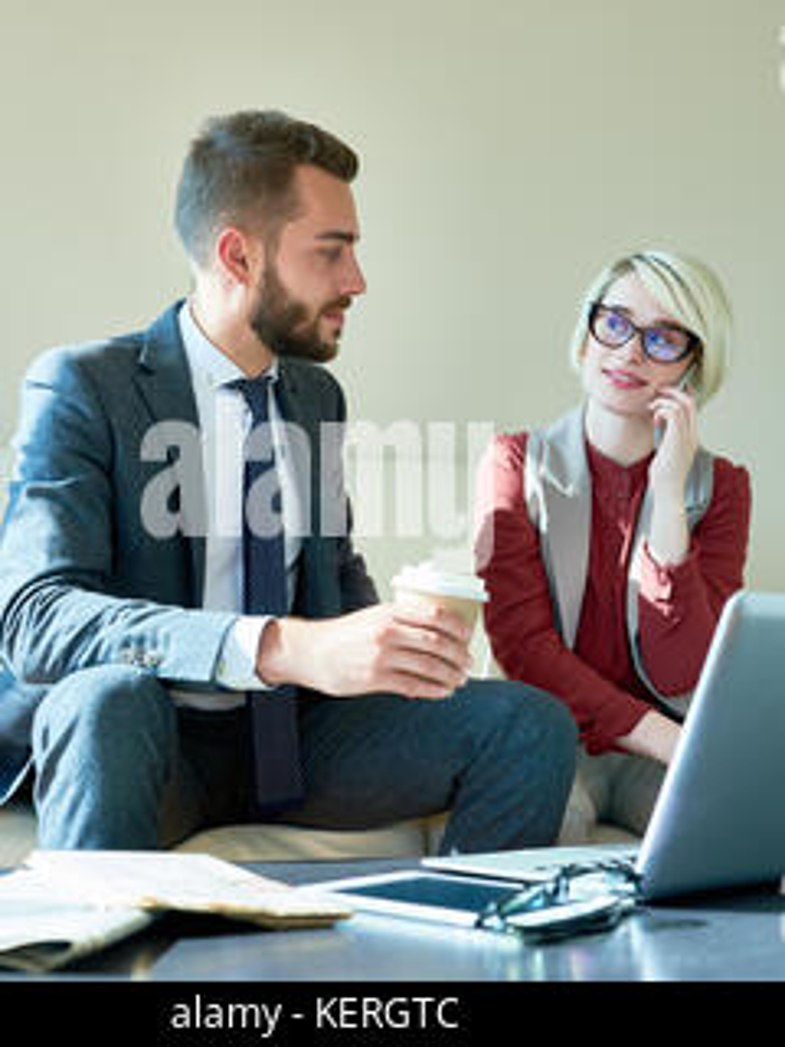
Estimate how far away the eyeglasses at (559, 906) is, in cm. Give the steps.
Endpoints: (479, 922), (638, 890)
Actual span ≈ 10.0 cm
Span in the image = √((638 − 479)² + (922 − 890)²) = 162 px
Focal length ≈ 1560 px
Depth = focal length × actual span ÷ span in the image = 1560 × 10.0 ÷ 162 = 96.3 cm
